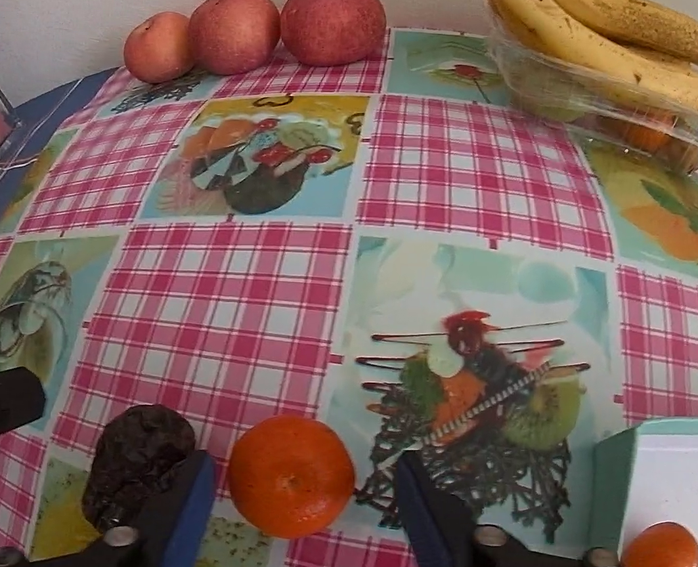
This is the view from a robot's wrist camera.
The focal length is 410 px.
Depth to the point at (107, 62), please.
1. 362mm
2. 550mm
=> 1
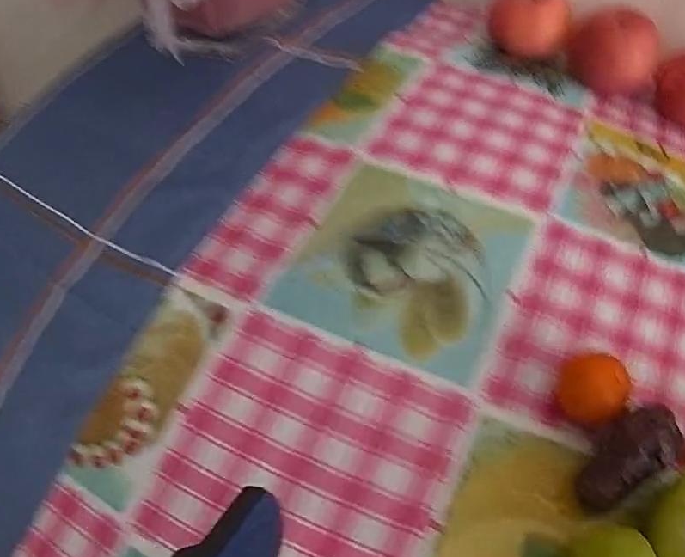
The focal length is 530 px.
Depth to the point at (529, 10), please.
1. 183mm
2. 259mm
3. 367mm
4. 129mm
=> 3
